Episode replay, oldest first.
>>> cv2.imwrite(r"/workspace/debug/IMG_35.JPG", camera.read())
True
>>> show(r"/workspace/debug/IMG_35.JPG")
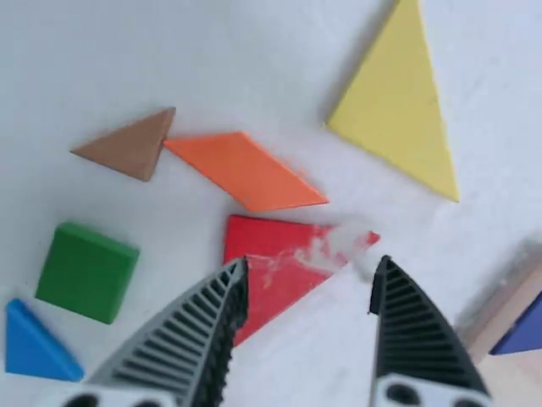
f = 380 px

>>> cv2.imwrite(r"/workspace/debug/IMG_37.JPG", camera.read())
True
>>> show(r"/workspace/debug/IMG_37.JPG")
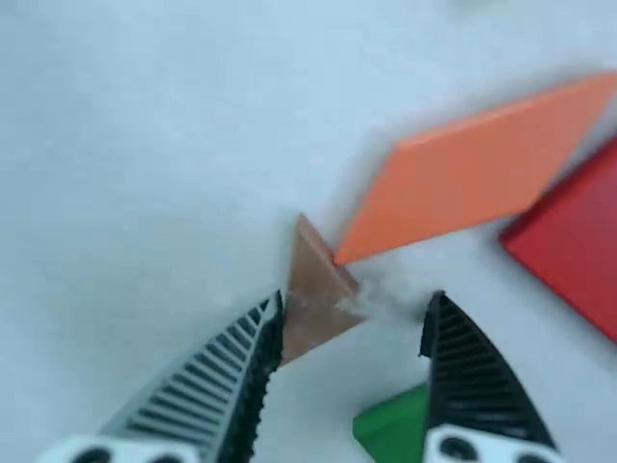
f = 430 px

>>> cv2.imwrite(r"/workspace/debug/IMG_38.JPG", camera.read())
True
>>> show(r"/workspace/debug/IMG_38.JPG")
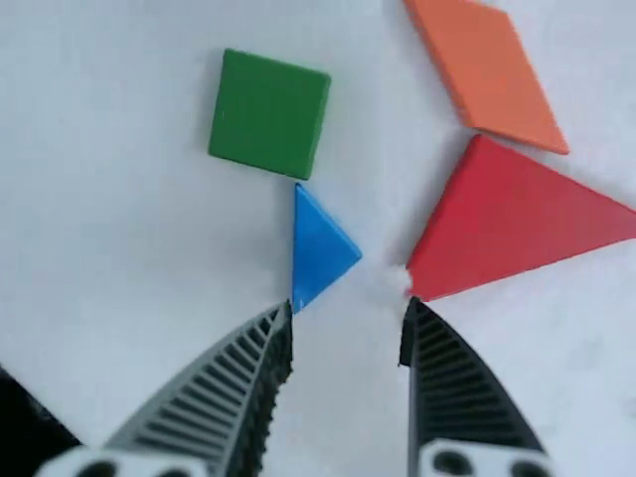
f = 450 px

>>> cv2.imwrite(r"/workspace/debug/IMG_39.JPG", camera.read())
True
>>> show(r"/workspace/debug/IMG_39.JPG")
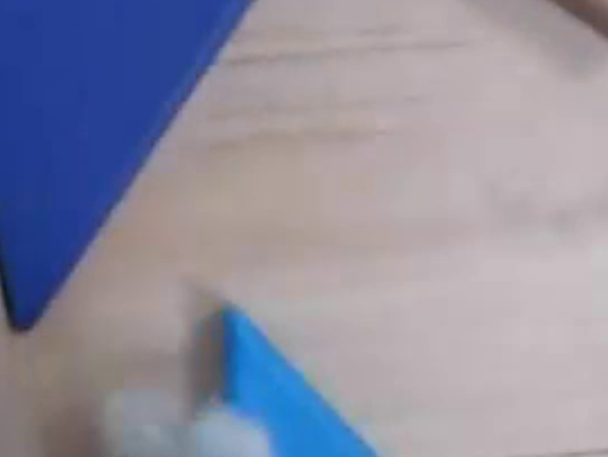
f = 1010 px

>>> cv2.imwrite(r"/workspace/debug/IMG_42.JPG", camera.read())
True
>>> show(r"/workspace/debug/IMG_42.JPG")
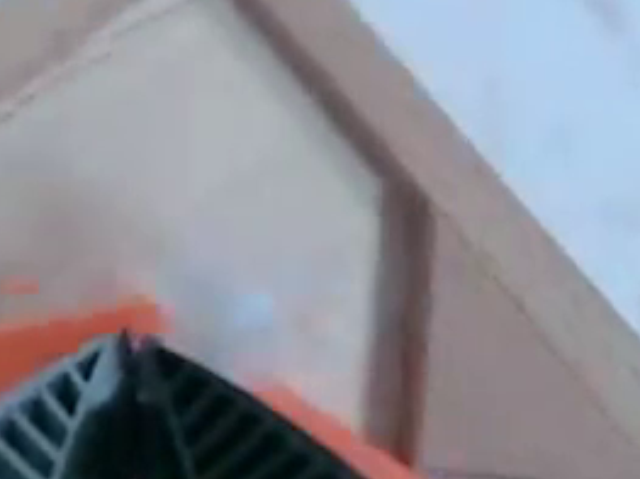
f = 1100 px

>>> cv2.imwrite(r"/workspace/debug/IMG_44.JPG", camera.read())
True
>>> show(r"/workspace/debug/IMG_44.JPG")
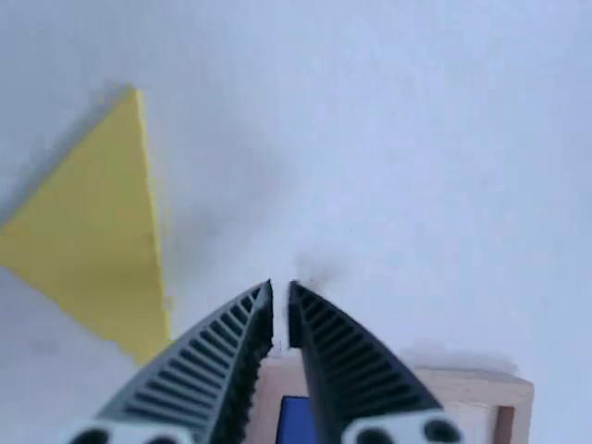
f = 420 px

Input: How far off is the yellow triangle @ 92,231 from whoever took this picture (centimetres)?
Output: 13.3
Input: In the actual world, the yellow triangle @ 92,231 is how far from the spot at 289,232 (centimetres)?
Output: 6.6
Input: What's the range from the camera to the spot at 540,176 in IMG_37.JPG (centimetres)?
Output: 10.3
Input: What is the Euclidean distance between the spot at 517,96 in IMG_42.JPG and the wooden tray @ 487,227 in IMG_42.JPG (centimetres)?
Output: 2.1
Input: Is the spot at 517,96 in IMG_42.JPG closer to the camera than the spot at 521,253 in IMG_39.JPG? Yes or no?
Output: No
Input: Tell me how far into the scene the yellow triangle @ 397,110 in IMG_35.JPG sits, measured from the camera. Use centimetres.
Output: 16.6
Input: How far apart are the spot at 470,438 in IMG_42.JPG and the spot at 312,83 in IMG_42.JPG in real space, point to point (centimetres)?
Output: 5.3
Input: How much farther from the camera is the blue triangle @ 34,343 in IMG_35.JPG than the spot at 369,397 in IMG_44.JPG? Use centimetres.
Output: 9.0
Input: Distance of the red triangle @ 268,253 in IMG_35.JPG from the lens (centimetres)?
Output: 17.2
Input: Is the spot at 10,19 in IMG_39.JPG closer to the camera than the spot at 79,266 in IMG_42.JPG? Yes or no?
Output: Yes
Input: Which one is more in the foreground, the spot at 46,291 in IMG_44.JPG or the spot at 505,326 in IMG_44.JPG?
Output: spot at 46,291 in IMG_44.JPG
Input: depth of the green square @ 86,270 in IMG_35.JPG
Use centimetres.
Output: 16.9
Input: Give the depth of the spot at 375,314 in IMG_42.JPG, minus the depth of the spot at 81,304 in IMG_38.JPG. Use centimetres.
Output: -2.3
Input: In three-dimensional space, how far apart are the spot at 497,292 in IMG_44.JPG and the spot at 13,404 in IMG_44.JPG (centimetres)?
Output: 18.6
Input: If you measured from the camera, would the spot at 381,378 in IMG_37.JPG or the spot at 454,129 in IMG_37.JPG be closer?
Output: spot at 454,129 in IMG_37.JPG
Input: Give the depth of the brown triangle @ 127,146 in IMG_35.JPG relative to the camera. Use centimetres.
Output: 16.6
